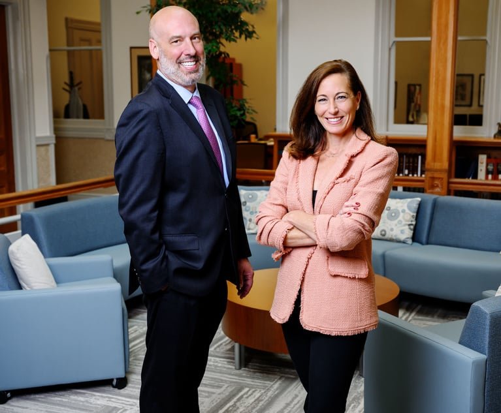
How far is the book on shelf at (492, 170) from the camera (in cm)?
662.9
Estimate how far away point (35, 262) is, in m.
3.72
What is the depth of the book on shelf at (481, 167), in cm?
666.0
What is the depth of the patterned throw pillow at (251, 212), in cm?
584.0
